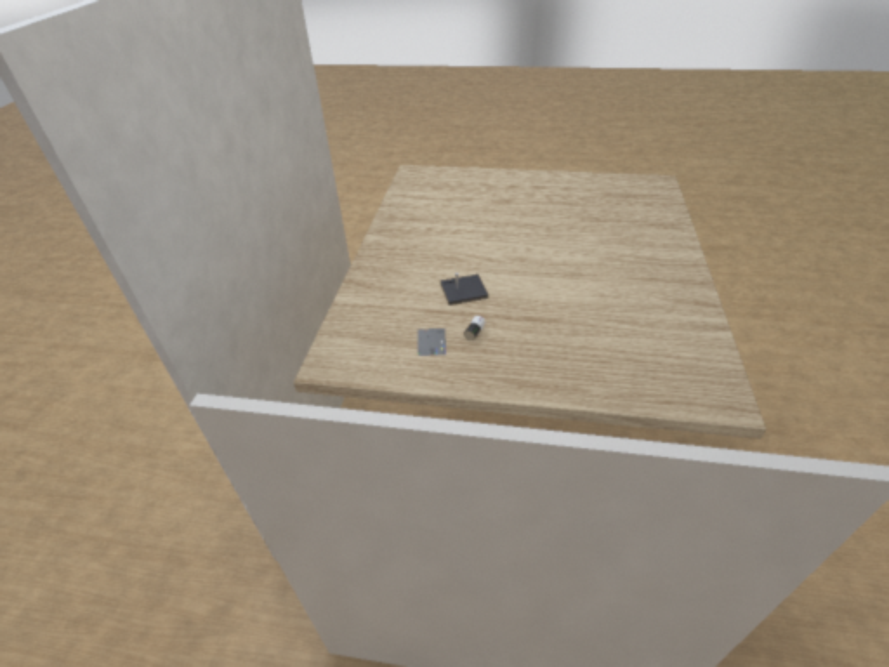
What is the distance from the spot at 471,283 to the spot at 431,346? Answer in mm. ~208 millimeters
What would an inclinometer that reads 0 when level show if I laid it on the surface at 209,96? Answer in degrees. ~90 deg
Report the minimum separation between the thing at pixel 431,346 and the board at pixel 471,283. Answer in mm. ~87 millimeters
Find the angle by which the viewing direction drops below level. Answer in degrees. ~43 deg
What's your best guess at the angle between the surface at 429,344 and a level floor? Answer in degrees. ~13 deg
